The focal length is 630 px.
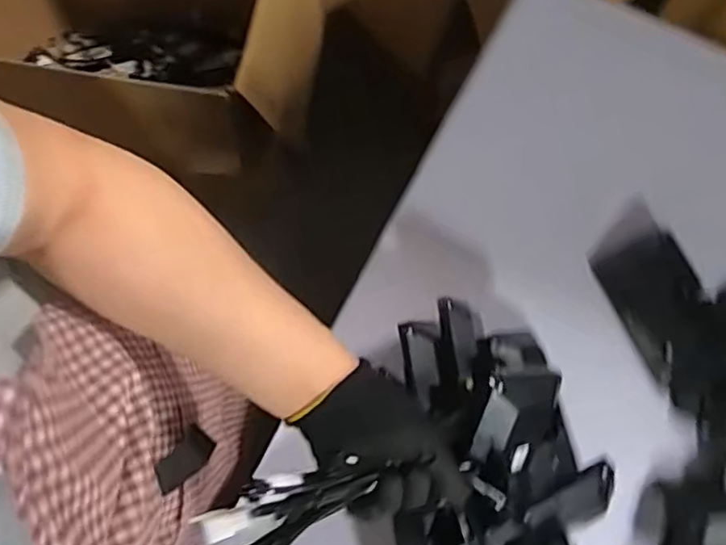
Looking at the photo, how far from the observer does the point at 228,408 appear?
1.986 ft

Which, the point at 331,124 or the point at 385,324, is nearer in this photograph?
the point at 385,324

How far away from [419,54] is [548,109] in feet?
2.142

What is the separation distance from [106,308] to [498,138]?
1.714ft

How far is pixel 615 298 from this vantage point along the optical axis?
68.6 cm

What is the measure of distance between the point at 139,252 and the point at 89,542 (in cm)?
15.3

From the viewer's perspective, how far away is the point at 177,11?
1.477m

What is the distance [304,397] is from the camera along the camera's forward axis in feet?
1.335

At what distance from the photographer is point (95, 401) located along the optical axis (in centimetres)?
34.0

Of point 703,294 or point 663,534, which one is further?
point 703,294

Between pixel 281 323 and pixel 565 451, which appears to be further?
pixel 565 451

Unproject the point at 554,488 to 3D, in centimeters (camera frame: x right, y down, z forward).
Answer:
(15.0, 16.9, 50.1)

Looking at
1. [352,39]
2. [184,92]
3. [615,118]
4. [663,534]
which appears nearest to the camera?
[663,534]

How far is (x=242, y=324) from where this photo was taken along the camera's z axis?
1.253 ft

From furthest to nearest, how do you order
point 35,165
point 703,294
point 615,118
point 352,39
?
1. point 352,39
2. point 615,118
3. point 703,294
4. point 35,165

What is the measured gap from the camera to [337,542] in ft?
1.965

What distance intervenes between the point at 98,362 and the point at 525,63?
58.4 centimetres

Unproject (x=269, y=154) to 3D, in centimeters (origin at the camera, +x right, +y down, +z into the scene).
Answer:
(-22.2, -28.2, 149.8)

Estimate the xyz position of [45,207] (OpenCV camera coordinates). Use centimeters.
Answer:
(-14.9, -3.1, 29.5)

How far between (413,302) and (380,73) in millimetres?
831

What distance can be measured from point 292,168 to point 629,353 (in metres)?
0.994

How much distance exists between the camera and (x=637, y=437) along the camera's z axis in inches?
25.59

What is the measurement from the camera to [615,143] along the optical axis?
729mm
